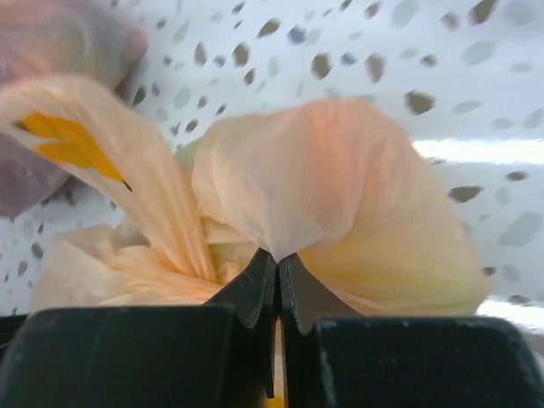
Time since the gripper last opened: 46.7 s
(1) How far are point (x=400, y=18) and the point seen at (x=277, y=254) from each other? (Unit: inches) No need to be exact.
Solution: 8
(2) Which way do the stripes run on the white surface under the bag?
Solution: The white surface isn't striped; it has scattered speckles.
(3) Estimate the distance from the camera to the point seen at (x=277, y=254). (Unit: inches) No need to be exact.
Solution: 5
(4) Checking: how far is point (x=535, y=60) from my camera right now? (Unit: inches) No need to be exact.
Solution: 8
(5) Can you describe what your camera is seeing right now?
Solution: Dark gripper jaws at the bottom of the view meet at a thin, translucent peach-coloured plastic bag. The bag rests on a glossy white surface speckled with grey and brown spots. Another thin bag, more pinkish-purple, is partly visible at the upper left.
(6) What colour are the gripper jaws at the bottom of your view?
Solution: Black or very dark grey
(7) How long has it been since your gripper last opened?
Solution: It has been 46.7 s since my gripper last opened.
